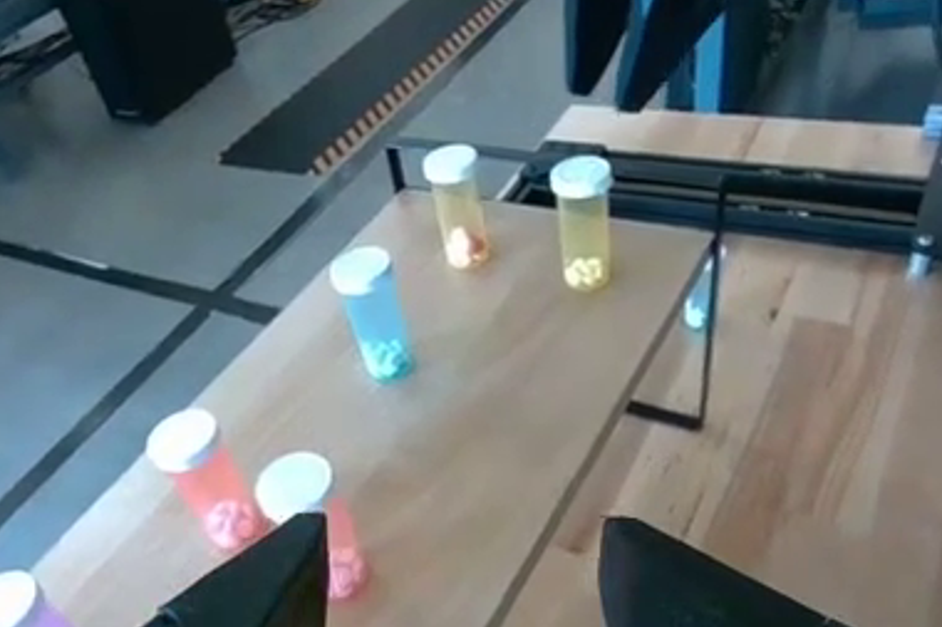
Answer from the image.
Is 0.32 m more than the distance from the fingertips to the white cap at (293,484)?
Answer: Yes
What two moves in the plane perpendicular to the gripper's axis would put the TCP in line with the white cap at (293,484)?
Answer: Left by 0.049 m, then down by 0.059 m
